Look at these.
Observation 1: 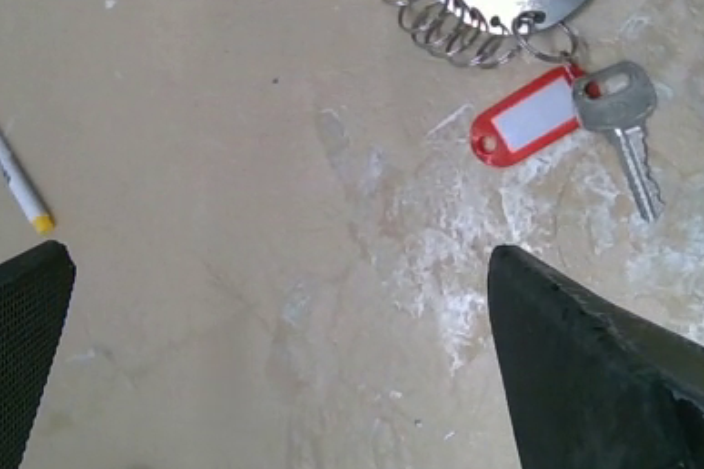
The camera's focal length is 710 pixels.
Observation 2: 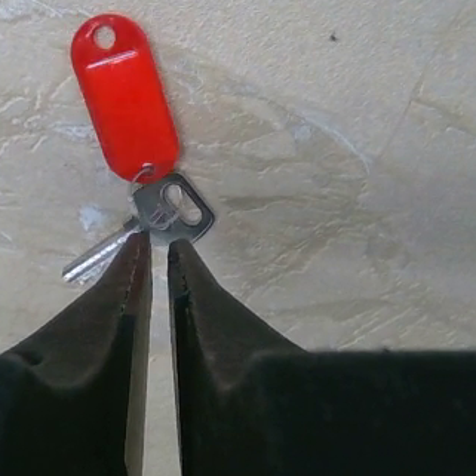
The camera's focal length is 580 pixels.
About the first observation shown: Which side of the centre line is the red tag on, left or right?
Right
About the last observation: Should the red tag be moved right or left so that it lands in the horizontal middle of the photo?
Right
